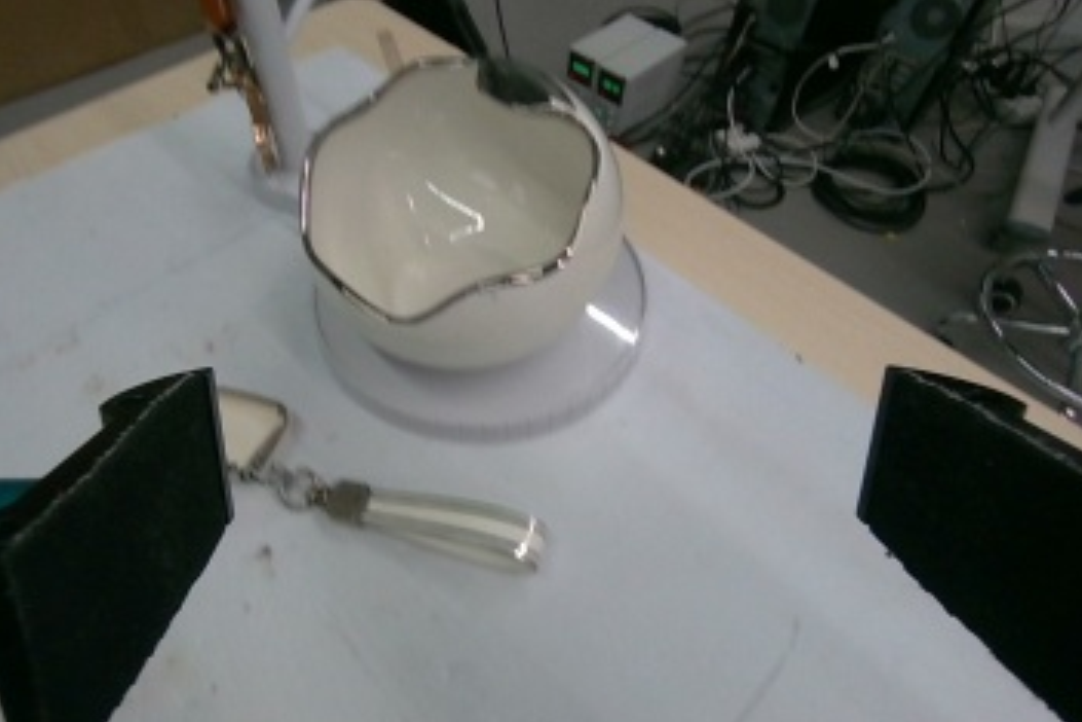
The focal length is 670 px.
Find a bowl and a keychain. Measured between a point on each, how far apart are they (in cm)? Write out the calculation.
Bowl: at (460, 195), depth ≈ 33.1 cm
Keychain: at (479, 529), depth ≈ 26.5 cm
Gap in the image plane ≈ 14.8 cm
Depth gap = 33.1 - 26.5 = 6.6 cm
Total distance = √(gap in the image plane² + depth gap²) = √(14.8² + 6.6²) = 16.2 cm
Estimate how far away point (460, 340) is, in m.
0.253
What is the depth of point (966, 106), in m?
1.538
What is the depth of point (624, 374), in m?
0.316
